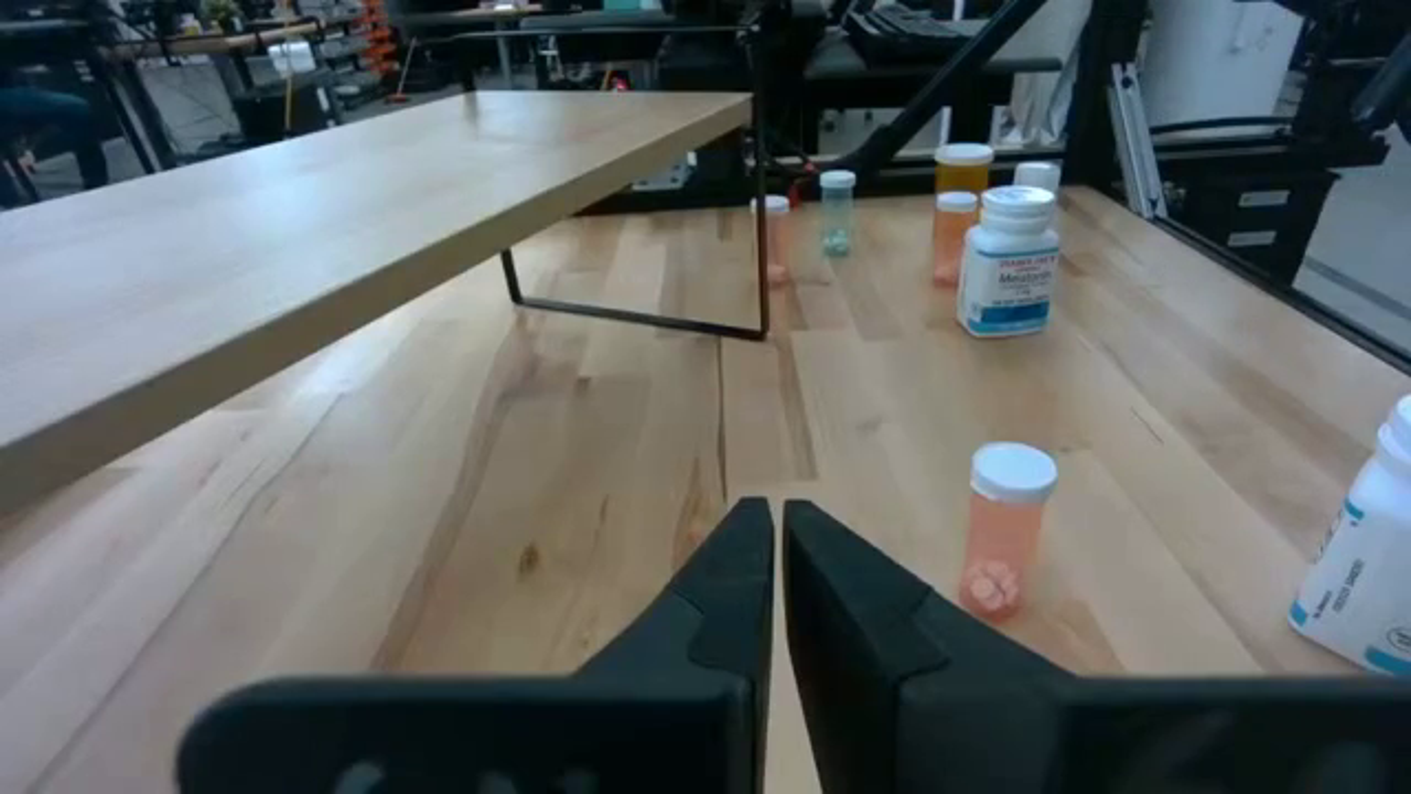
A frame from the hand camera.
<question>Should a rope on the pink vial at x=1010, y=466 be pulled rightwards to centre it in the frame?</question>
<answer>no</answer>
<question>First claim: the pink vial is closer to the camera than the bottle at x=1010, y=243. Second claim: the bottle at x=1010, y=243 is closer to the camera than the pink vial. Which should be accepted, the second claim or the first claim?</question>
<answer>the first claim</answer>
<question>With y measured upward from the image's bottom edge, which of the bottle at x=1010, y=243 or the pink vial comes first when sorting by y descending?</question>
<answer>the bottle</answer>
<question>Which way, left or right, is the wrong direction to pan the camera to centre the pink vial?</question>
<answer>left</answer>
